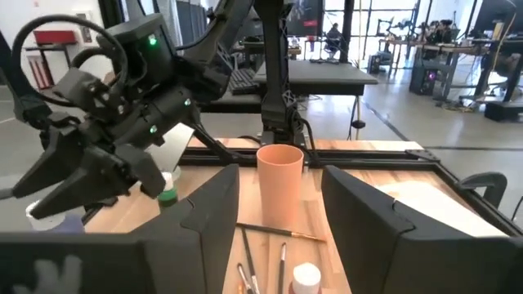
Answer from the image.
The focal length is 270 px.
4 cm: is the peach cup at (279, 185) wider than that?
yes

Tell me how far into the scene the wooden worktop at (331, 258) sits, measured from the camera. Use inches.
15.8 in

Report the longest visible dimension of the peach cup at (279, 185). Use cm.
14.7 cm

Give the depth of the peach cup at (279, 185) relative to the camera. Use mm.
424 mm

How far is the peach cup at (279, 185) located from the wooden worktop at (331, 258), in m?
0.134 m

